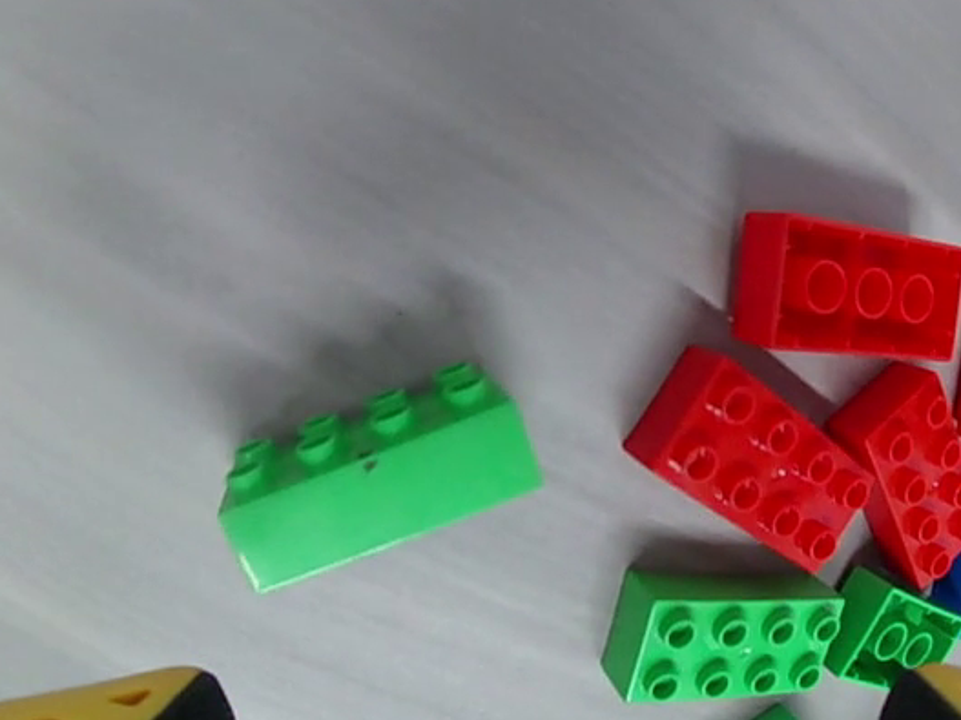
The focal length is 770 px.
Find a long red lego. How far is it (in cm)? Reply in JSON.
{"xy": [719, 436], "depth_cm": 17.9}
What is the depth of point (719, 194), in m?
0.187
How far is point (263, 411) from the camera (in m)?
0.166
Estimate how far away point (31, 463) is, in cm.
15.2
